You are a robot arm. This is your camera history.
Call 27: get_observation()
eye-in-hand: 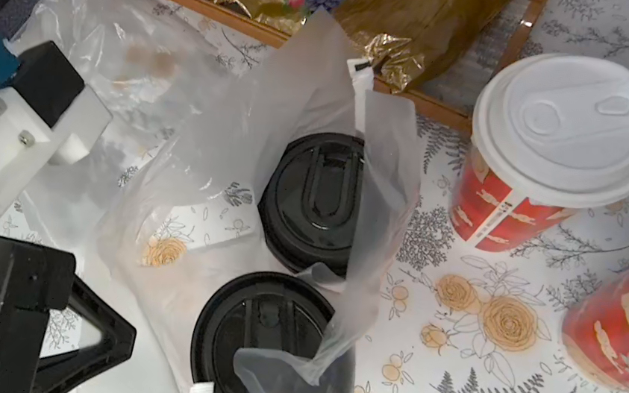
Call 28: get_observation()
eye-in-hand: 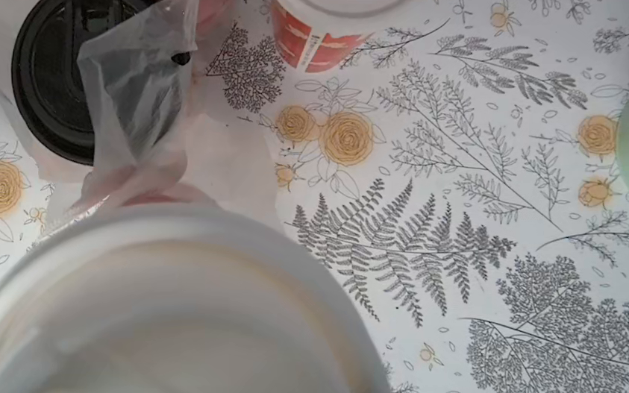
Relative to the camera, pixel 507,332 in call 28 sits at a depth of 43.3 cm.
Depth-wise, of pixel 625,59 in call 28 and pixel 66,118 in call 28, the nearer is pixel 66,118 in call 28.
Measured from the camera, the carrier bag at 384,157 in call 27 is 25.5 cm away.
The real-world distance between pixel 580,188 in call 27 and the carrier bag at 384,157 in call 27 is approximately 12.9 cm.
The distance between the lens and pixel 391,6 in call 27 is 50.1 cm.
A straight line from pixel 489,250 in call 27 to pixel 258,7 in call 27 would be 30.6 cm long.
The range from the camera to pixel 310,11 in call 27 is 51.8 cm.
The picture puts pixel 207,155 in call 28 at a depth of 39.9 cm.
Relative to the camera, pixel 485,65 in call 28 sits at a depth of 42.8 cm.
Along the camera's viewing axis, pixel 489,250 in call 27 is 47.4 cm out.
